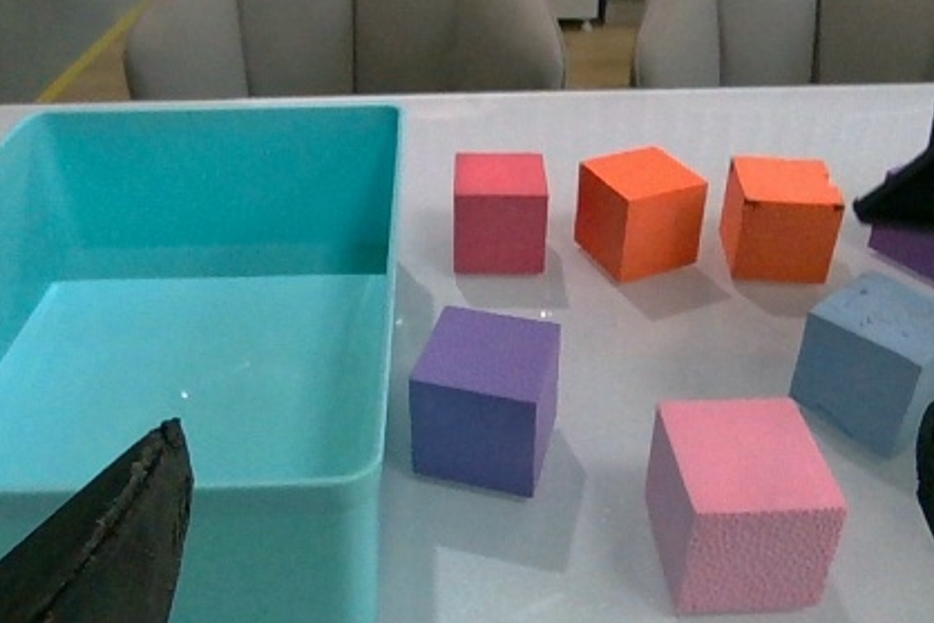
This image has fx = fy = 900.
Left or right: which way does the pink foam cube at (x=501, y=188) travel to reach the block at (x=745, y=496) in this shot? Right.
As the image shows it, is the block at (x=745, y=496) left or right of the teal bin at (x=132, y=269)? Right.
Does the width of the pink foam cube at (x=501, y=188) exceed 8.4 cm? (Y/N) N.
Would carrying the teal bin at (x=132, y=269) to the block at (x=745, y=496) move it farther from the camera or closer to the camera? Closer.
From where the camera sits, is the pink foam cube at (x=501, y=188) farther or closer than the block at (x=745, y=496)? Farther.
